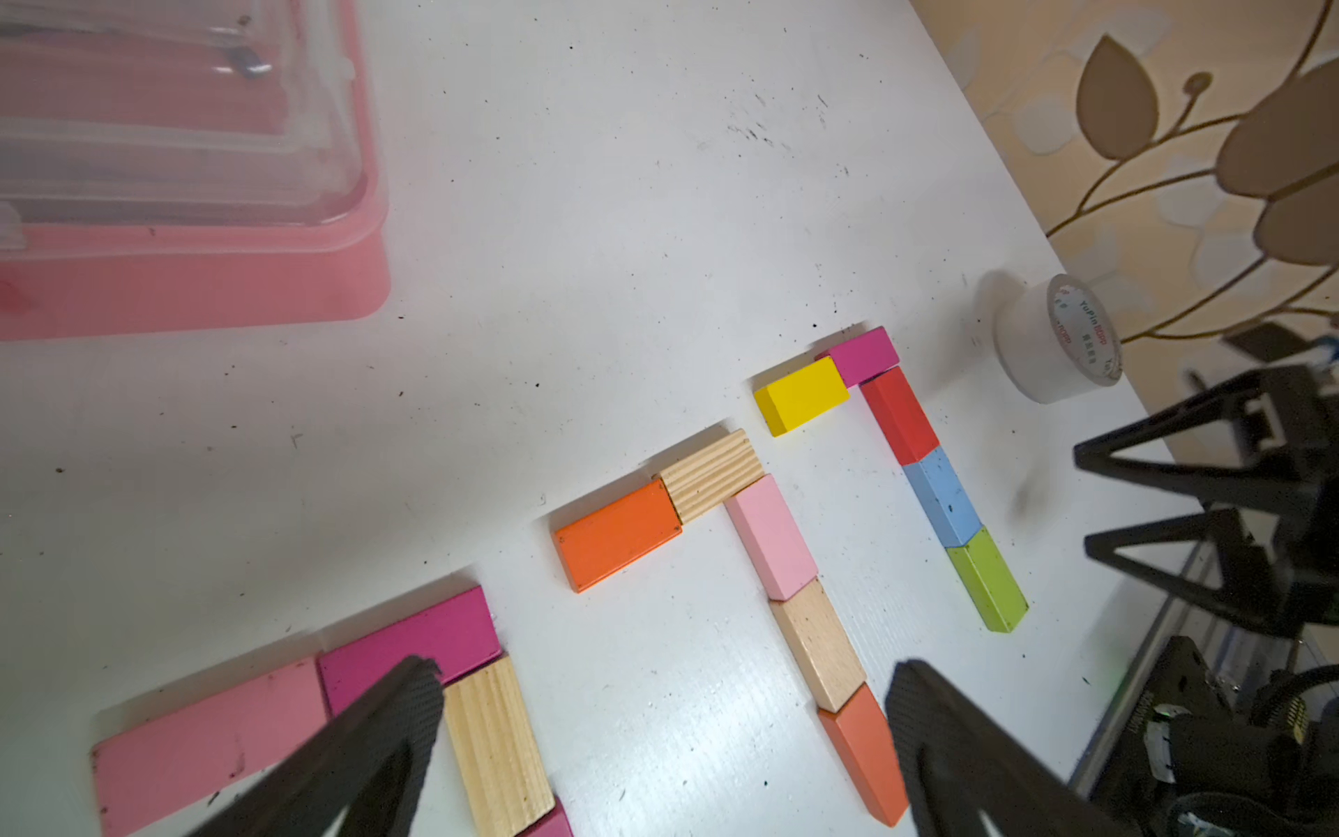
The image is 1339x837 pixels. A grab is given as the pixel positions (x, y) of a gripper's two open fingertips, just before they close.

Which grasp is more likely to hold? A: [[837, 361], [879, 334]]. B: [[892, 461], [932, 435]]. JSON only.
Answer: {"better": "B", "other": "finger_hits_object"}

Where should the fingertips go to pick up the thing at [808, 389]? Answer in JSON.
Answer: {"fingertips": [[864, 430], [923, 397]]}

